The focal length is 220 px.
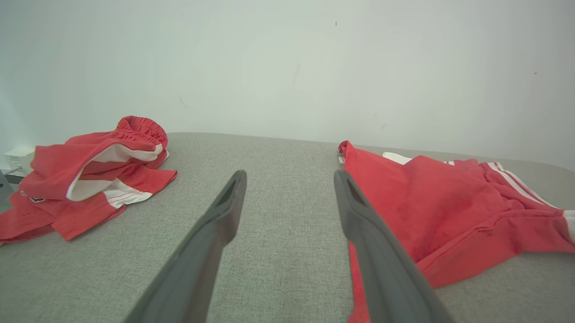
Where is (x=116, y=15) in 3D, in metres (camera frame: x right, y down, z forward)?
(-0.417, -0.382, 0.498)

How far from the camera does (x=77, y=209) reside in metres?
0.216

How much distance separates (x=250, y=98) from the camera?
0.589 metres

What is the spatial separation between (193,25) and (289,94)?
0.285 m

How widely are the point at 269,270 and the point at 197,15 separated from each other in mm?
588

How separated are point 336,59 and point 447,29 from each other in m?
0.275

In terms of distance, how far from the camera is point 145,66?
0.553m

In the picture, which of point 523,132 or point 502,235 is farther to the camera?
point 523,132

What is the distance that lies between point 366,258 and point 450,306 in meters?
0.186

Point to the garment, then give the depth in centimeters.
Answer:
(426, 198), 24.2 centimeters

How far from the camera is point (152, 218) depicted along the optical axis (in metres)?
0.243

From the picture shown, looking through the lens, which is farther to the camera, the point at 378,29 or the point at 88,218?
the point at 378,29

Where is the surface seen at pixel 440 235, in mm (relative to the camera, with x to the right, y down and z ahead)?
(166, 71, 230)

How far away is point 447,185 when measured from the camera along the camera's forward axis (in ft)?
0.842

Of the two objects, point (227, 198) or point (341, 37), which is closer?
point (227, 198)

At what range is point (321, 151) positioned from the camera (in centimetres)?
41.3

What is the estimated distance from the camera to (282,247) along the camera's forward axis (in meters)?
0.221

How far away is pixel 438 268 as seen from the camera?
199 mm
